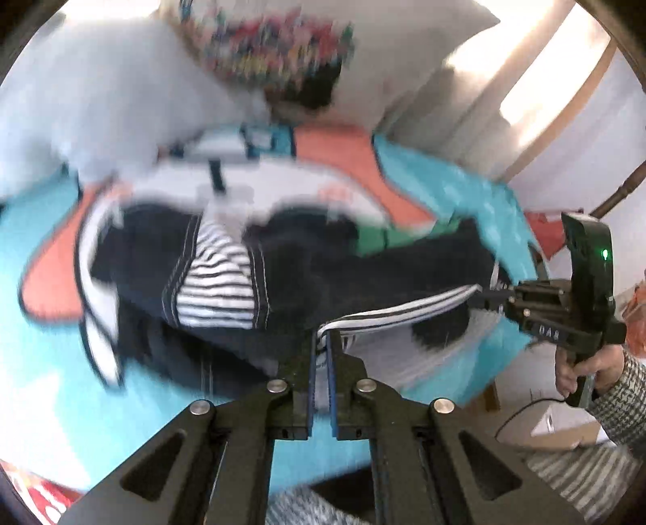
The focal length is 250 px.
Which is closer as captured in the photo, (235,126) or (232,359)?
(232,359)

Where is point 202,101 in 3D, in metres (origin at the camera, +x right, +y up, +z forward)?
(-0.132, 0.188, 0.205)

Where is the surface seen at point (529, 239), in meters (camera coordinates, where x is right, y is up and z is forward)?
(0.567, 0.087, 0.497)

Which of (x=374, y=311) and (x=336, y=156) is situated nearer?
(x=374, y=311)

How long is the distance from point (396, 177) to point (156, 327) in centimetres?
35.0

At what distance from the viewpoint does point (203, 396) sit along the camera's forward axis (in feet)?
0.46

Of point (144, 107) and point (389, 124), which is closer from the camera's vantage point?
point (144, 107)

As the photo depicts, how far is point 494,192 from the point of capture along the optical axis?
51.8 cm

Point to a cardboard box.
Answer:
(565, 428)

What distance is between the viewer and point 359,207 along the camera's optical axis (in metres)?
0.28

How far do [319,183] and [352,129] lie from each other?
139 millimetres

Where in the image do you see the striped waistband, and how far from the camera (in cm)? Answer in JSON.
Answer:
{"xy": [403, 313], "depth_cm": 14.2}

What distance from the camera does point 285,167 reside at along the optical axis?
269 mm

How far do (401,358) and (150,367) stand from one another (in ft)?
0.67

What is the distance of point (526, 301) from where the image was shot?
0.16m

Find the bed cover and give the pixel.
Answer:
(48,383)

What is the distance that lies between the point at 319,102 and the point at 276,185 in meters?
0.13

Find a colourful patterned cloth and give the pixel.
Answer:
(266, 44)

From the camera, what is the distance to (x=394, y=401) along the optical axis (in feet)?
0.22

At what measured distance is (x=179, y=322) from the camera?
5.18 inches

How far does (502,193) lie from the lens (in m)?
0.55
